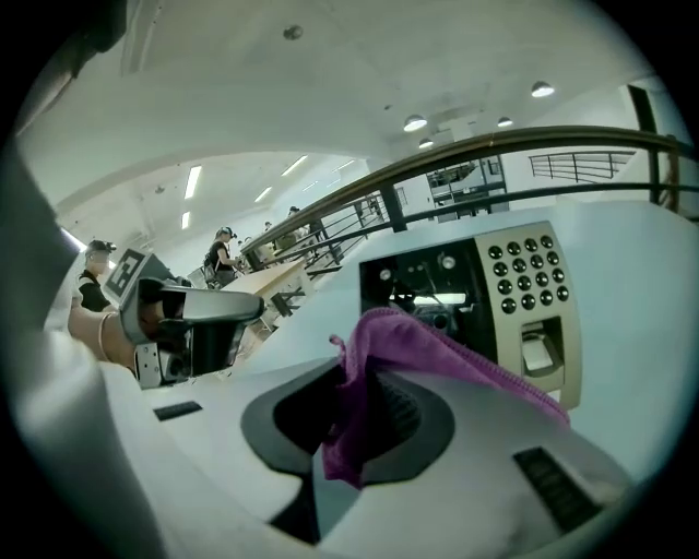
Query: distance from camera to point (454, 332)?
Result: about 0.090 m
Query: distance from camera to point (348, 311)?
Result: about 0.288 m
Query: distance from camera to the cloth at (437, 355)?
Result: about 0.095 m
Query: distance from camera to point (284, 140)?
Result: about 1.955 m
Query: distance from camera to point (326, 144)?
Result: about 2.666 m
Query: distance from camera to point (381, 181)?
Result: about 0.639 m
